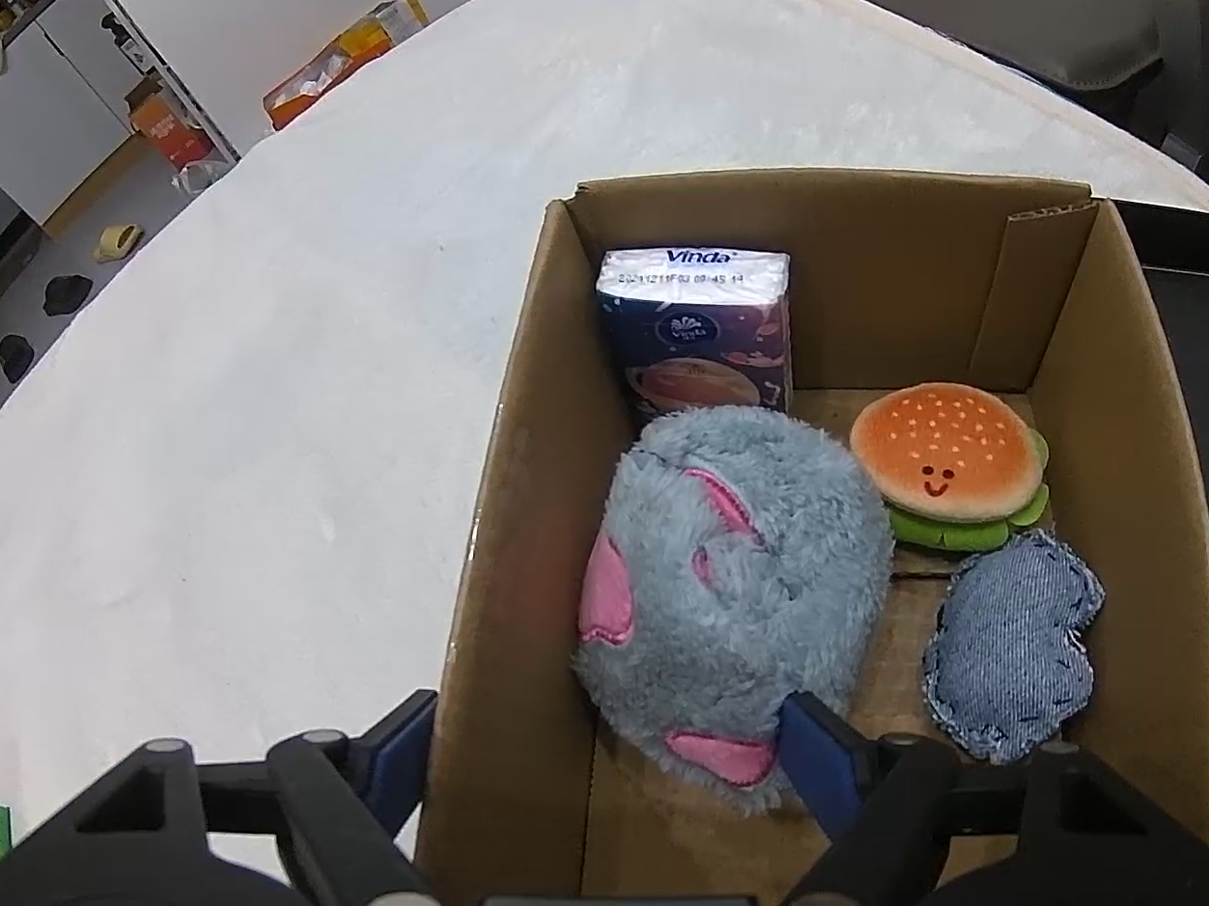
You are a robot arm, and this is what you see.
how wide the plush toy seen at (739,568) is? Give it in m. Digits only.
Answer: 0.069
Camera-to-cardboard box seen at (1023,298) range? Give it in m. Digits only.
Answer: 0.183
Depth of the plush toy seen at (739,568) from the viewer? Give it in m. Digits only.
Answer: 0.157
